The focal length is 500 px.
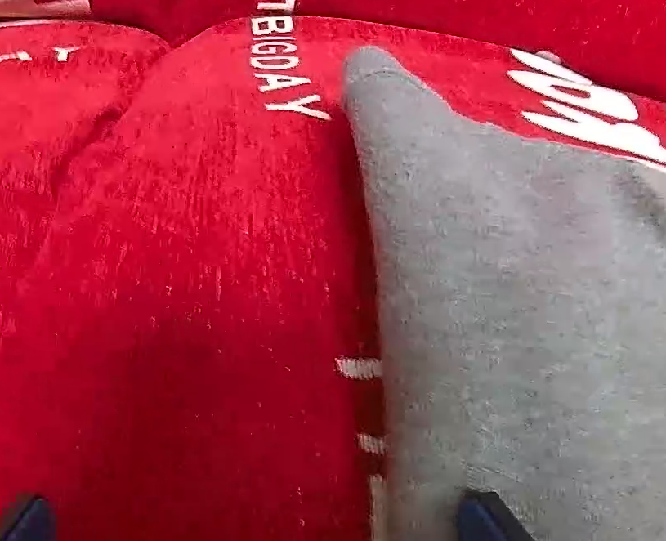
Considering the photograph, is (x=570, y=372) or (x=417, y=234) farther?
(x=417, y=234)

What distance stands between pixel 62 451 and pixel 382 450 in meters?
0.101

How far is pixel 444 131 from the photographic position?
195 mm

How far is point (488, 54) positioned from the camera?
40.2 centimetres

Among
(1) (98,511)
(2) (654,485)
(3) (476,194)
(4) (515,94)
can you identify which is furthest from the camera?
(4) (515,94)

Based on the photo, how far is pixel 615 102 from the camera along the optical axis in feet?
1.315

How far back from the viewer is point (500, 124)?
0.987 feet

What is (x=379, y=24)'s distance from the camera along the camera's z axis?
0.398 m

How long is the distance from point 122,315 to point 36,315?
4.3cm

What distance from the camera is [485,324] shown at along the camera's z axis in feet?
0.423

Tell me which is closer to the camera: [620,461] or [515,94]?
[620,461]

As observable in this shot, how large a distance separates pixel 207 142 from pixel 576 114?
281mm

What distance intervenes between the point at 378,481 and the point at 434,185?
95 mm

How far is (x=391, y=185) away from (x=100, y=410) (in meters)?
0.119

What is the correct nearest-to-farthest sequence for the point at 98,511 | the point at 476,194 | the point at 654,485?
the point at 654,485
the point at 98,511
the point at 476,194

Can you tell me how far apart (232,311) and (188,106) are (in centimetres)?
16.6

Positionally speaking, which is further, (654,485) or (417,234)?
(417,234)

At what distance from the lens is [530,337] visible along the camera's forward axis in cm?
12.8

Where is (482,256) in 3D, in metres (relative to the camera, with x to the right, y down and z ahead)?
(0.044, -0.005, 0.144)

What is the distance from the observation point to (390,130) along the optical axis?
182 millimetres

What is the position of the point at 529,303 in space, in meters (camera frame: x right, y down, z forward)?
(0.056, 0.008, 0.135)

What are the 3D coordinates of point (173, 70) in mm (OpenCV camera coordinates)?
(-112, -153, 343)

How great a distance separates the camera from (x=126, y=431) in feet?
0.462
